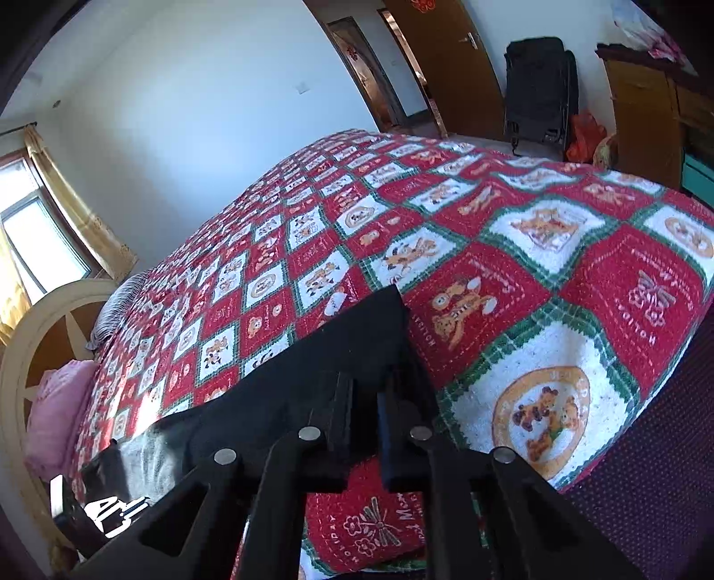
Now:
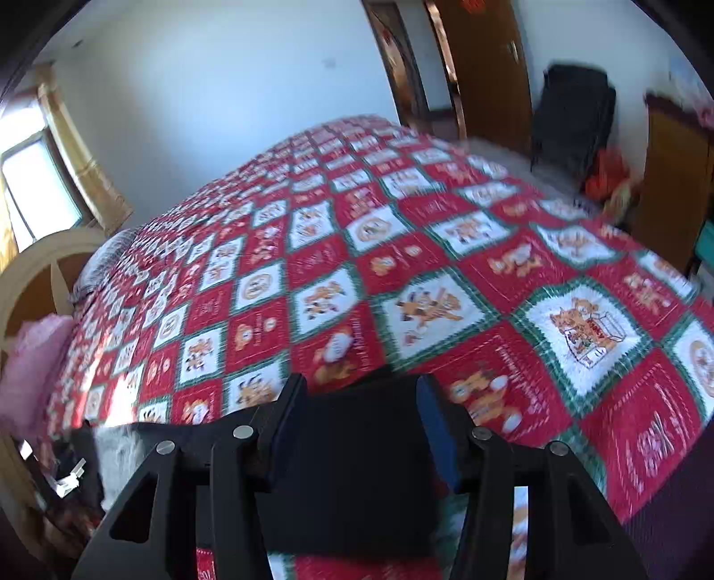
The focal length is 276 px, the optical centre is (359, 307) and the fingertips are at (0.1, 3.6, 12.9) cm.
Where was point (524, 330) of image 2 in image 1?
[489, 240]
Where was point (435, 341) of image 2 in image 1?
[416, 274]
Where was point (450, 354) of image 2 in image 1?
[429, 279]
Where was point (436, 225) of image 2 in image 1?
[412, 198]
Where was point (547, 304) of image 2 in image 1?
[507, 217]
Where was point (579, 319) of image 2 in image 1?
[541, 223]
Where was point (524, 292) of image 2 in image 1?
[487, 217]
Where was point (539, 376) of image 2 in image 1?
[506, 264]
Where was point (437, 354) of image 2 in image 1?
[419, 282]
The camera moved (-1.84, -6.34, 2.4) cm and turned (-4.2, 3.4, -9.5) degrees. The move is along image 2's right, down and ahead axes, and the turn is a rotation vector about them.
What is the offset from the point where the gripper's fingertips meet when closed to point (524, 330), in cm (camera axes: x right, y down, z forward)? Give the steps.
In image 1: (489, 240)
Lens distortion: too large to triangulate
Depth ≈ 16.6 cm
Right of the camera ≈ 11.4 cm
Down from the camera ≈ 1.6 cm
From the fingertips = (right, down, depth) - fingertips = (11.4, 1.6, 16.6) - (0.1, 3.6, 12.9) = (11.3, -2.0, 3.7) cm
Would closing now pinch that exact spot? no
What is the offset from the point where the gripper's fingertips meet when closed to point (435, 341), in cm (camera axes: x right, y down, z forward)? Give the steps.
In image 1: (416, 274)
Lens distortion: small
Corrected for the turn = (416, 274) rotated by (4.2, -3.4, 9.5) degrees = (406, 262)
Shift in y = 262 - 341 = -79 px
Pixels from centre = 262 - 307 = -45 px
Depth = (focal length × move down - pixels from centre × move ahead) / shift = (276 × (-6.34) - (-45) × 2.4) / (-79) = (-1749.84 - (-108)) / (-79) = -1641.84 / (-79) = 20.8 cm
Right of the camera ≈ 5.9 cm
Down from the camera ≈ 2.6 cm
From the fingertips = (right, down, depth) - fingertips = (5.9, 2.6, 20.8) - (0.1, 3.6, 12.9) = (5.8, -1.0, 7.9) cm
Would closing now pinch that exact spot? no
